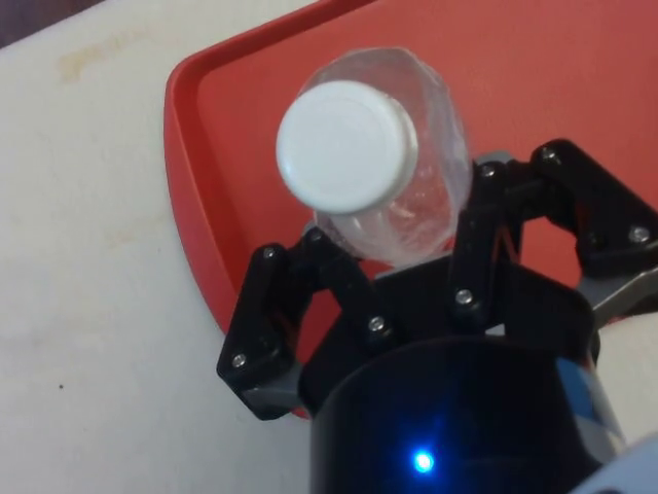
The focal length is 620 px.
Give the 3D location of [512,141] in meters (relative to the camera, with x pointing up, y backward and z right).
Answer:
(0.077, -0.414, 0.119)

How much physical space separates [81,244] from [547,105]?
33.3 cm

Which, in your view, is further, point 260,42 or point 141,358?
point 141,358

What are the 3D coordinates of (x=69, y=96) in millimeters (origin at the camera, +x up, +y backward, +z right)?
(113, -439, -182)

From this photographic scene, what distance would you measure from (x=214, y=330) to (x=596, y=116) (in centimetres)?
29.5

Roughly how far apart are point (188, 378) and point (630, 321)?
0.306 metres

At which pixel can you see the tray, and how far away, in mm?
(576, 62), 407 mm

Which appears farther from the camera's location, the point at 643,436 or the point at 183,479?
the point at 183,479

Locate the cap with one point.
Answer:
(349, 144)

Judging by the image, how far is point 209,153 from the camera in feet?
1.402

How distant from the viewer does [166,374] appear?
45.0 cm

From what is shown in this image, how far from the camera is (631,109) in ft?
1.332

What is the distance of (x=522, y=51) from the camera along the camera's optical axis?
0.410 m

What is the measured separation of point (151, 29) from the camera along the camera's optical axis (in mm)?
431

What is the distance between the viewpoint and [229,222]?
0.426 m

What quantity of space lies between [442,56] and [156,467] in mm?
350

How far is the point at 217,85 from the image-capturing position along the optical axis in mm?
429

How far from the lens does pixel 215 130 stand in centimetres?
43.1
